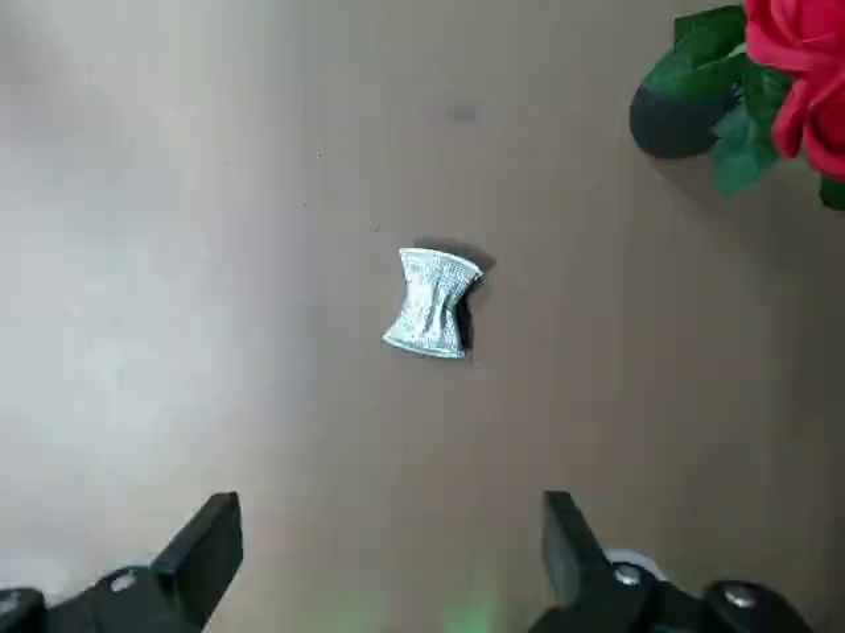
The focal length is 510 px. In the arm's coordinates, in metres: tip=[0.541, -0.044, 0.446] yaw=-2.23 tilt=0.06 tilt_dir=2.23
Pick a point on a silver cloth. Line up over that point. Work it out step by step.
Silver cloth: at (439, 277)
Going straight down, the gripper lands at: (423, 303)
Offset right in the image ≈ 0.018 m
Offset up in the image ≈ 0.029 m
Image right, in the arm's axes = (cos(yaw), sin(yaw)) = (cos(-2.23), sin(-2.23)) = (-0.612, -0.790)
Image up, in the arm's axes = (-sin(yaw), cos(yaw)) = (0.790, -0.612)
Move = offset right * image right + offset up * image up = 0.018 * (-0.612, -0.790) + 0.029 * (0.790, -0.612) = (0.012, -0.032) m
New position = tip + move = (0.541, -0.044) + (0.012, -0.032) = (0.553, -0.076) m
Distance to move = sqrt(0.012^2 + (-0.032)^2) = 0.034 m
Lined up before moving (within 0.02 m)? 0.034 >= 0.02, so no
